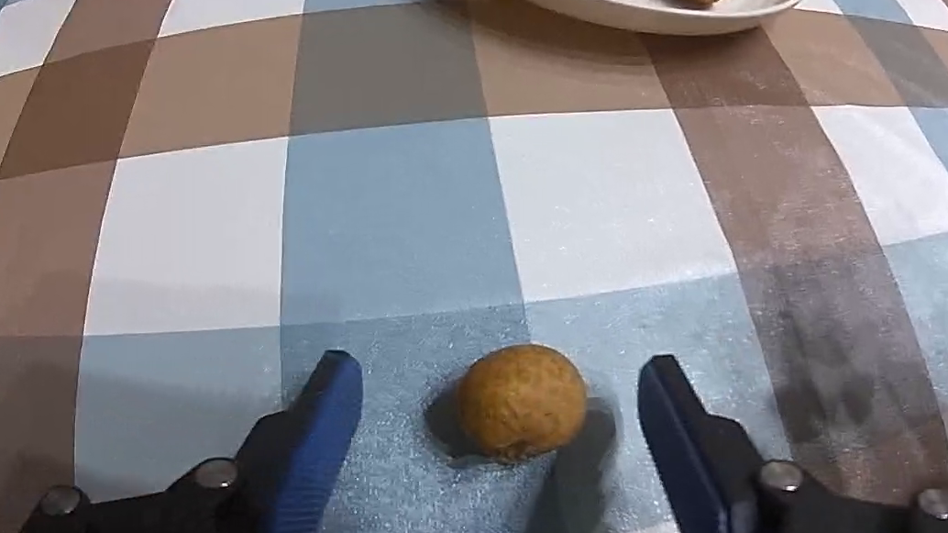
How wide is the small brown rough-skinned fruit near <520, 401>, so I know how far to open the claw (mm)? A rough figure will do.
The span of the small brown rough-skinned fruit near <520, 401> from edge to edge is 28 mm.
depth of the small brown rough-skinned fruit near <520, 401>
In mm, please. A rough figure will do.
The distance between the lens and the small brown rough-skinned fruit near <520, 401> is 112 mm.
